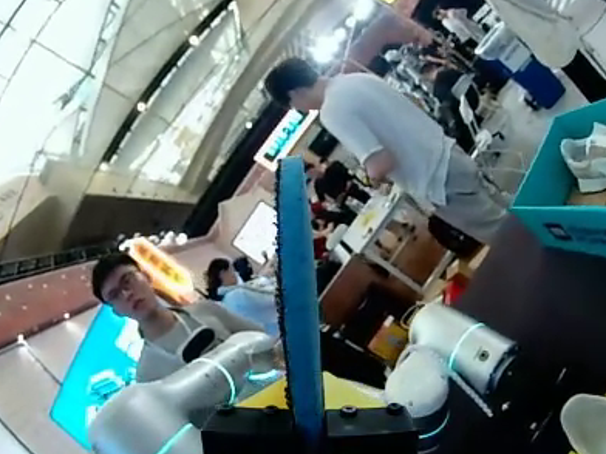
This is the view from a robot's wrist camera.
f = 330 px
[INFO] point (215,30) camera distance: 5.25 meters.
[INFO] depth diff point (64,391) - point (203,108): -5.04 meters.
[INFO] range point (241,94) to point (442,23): 4.16 meters.
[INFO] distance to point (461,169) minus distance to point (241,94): -5.11 meters.
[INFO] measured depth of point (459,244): 2.17 meters.
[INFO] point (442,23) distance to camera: 4.23 meters.
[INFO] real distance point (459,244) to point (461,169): 1.09 meters.
